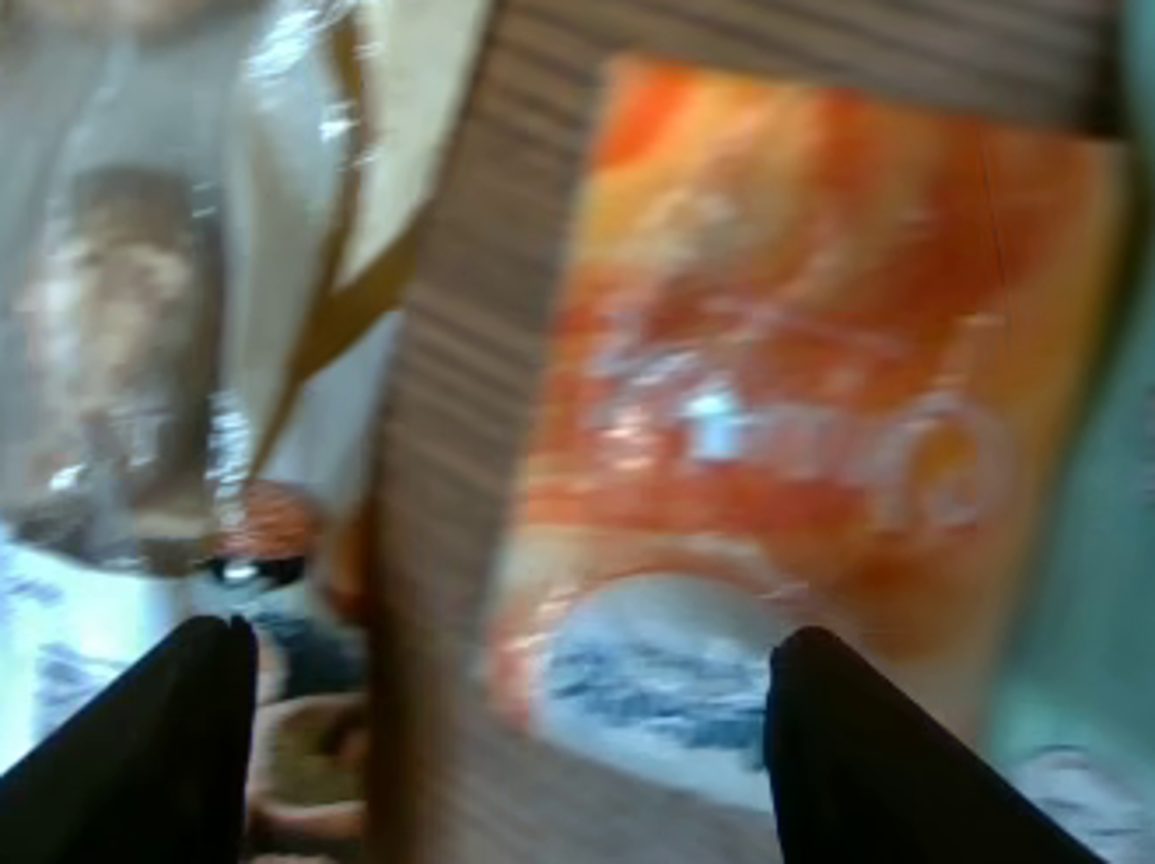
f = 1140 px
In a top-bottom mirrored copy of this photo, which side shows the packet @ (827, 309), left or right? right
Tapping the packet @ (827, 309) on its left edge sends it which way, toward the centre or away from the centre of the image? away from the centre
